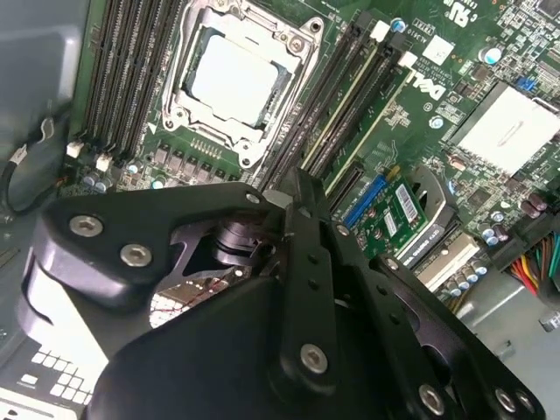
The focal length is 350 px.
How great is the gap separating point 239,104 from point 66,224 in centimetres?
15.6

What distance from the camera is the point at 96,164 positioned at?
0.230m

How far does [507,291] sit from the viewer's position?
251 millimetres

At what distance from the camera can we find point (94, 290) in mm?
68

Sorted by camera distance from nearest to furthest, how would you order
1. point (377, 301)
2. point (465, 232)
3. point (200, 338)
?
1. point (200, 338)
2. point (377, 301)
3. point (465, 232)

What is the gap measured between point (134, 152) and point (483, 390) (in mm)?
234

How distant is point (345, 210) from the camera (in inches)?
10.00

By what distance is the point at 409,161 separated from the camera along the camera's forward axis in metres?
0.229

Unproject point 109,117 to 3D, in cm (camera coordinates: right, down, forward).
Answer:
(-11.1, -5.9, 22.7)

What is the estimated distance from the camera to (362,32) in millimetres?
179

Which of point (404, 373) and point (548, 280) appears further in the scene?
point (548, 280)

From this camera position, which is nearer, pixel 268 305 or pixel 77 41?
pixel 268 305

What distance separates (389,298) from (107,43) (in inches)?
8.22

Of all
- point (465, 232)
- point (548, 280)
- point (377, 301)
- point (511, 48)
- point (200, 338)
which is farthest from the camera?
point (465, 232)

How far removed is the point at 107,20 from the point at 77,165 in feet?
0.351

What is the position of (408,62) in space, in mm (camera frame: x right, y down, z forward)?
(67, -75, 179)

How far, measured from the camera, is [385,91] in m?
0.189

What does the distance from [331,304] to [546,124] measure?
198 millimetres

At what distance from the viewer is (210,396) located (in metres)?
0.056

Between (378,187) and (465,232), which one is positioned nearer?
(378,187)

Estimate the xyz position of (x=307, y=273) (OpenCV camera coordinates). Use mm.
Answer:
(7, 17, 88)

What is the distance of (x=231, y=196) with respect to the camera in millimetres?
113

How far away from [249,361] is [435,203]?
14.2cm
